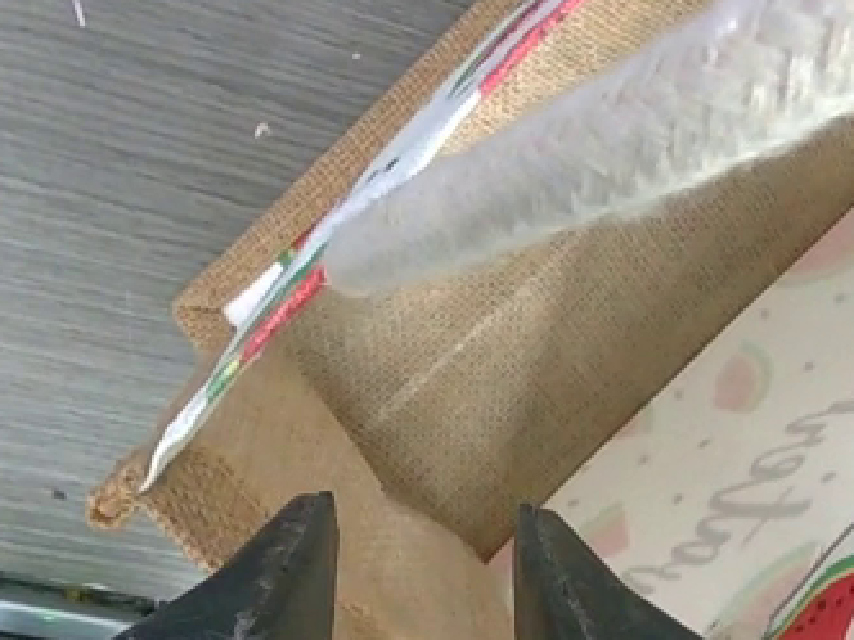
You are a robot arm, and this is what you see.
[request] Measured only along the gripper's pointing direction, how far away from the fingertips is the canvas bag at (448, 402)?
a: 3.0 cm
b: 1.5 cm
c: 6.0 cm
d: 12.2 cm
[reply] d: 12.2 cm
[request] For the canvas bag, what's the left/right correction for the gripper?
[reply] Right by 0.6 cm.
